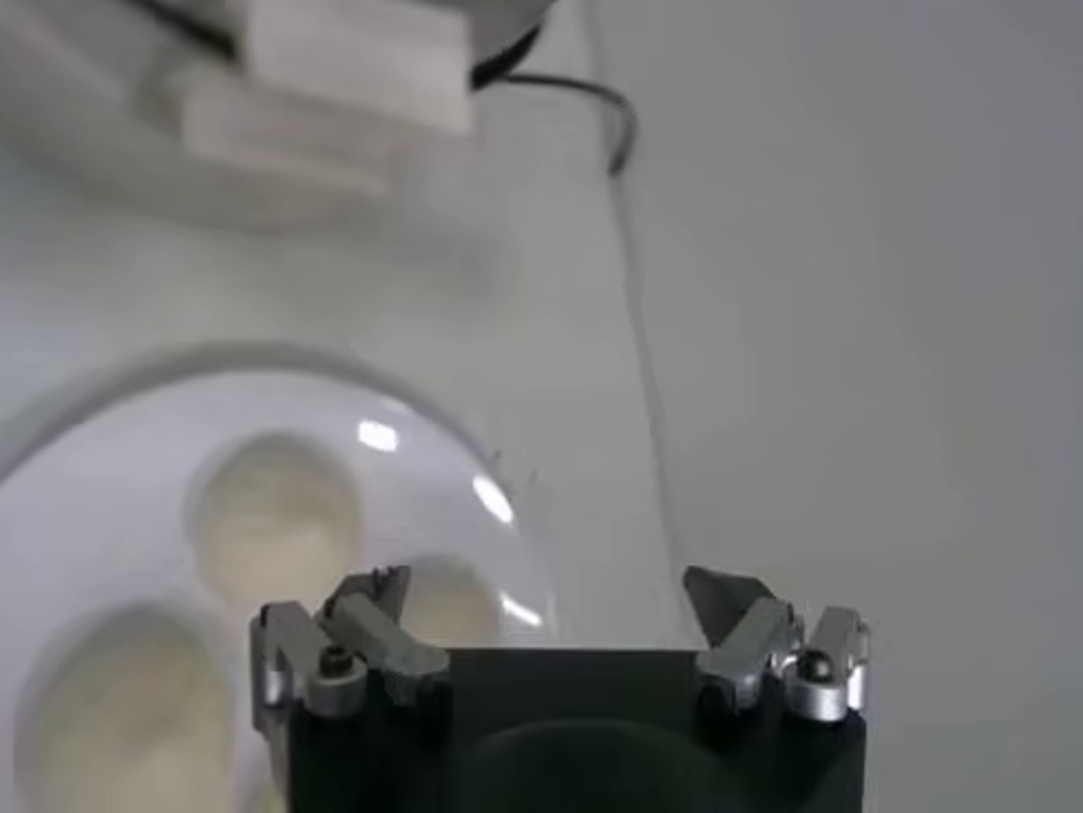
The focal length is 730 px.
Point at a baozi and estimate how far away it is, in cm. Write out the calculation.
Position in the image: (270, 518)
Edges: (193, 545), (359, 500)
Size in the image = √((359 − 193)² + (545 − 500)²) = 172 px
Actual size ≈ 8.4 cm
Depth = focal length × actual size ÷ size in the image = 730 × 8.4 ÷ 172 = 35.7 cm
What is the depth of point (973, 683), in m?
0.402
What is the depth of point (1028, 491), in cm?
38.2
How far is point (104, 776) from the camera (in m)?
0.303
